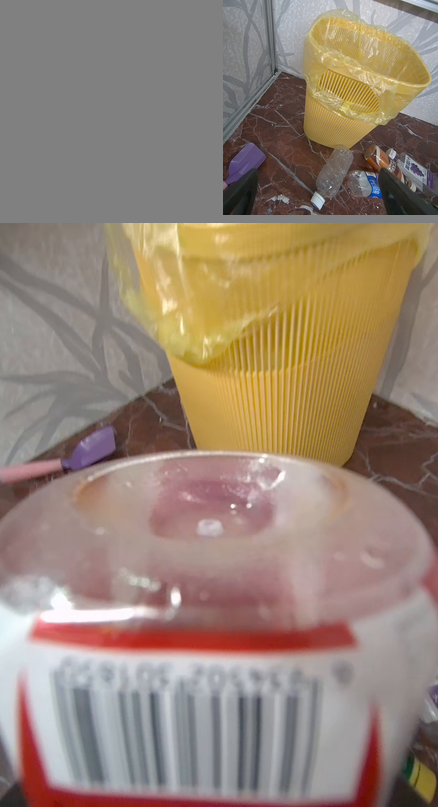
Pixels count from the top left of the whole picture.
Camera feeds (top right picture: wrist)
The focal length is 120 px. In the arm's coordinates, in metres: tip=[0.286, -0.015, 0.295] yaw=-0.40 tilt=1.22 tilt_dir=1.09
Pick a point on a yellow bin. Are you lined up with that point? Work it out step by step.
Yellow bin: at (332, 126)
Where the gripper would land, going straight down: (291, 210)
Offset right in the picture: about 0.078 m
Offset up in the picture: about 0.155 m
Picture right, in the arm's axes = (cos(yaw), sin(yaw)) = (cos(-0.40), sin(-0.40)) = (0.921, -0.389)
Picture up, in the arm's axes = (-sin(yaw), cos(yaw)) = (0.389, 0.921)
Move = offset right * picture right + offset up * picture up = 0.078 * (0.921, -0.389) + 0.155 * (0.389, 0.921) = (0.132, 0.112) m
Target = tip + move = (0.286, -0.015) + (0.132, 0.112) = (0.418, 0.097) m
Distance to move = sqrt(0.132^2 + 0.112^2) = 0.173 m
Lined up (within 0.02 m)? 0.173 >= 0.02, so no
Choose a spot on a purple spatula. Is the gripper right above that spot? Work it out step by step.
Purple spatula: at (247, 163)
Where the gripper would land, going straight down: (291, 210)
Offset right in the picture: about -0.133 m
Offset up in the picture: about 0.091 m
Picture right, in the arm's axes = (cos(yaw), sin(yaw)) = (cos(-0.40), sin(-0.40)) = (0.921, -0.389)
Picture up, in the arm's axes = (-sin(yaw), cos(yaw)) = (0.389, 0.921)
Move = offset right * picture right + offset up * picture up = -0.133 * (0.921, -0.389) + 0.091 * (0.389, 0.921) = (-0.087, 0.136) m
Target = tip + move = (0.286, -0.015) + (-0.087, 0.136) = (0.199, 0.121) m
Distance to move = sqrt((-0.087)^2 + 0.136^2) = 0.161 m
Lined up (within 0.02 m)? 0.161 >= 0.02, so no
